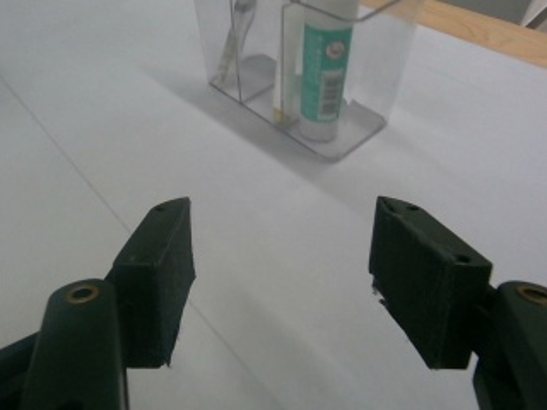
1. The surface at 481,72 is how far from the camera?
285 mm or so.
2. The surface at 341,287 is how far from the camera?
176 mm or so.
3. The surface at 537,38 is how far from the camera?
353 mm or so.
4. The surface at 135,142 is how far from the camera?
242 mm or so.
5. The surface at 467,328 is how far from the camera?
74 mm or so.
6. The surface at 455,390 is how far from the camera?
149 mm or so.
